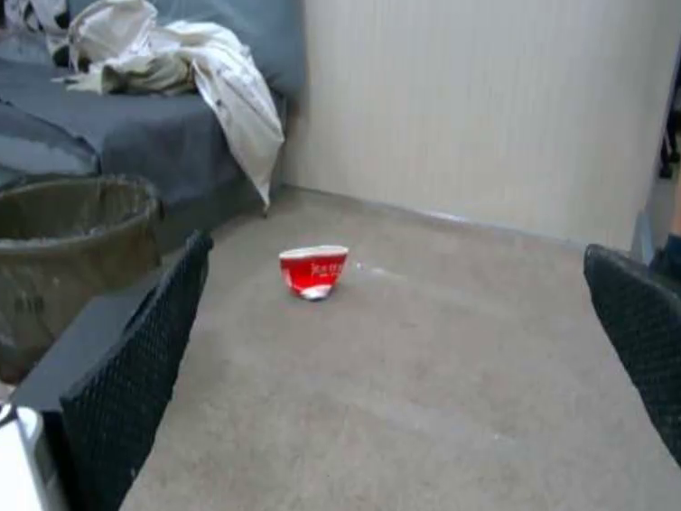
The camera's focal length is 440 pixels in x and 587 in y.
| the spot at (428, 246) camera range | 126.9 cm. |
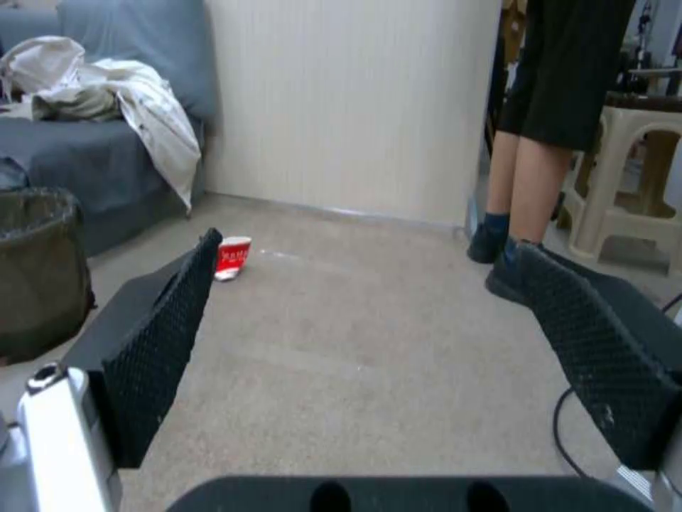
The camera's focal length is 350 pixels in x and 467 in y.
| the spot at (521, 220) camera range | 90.4 cm. |
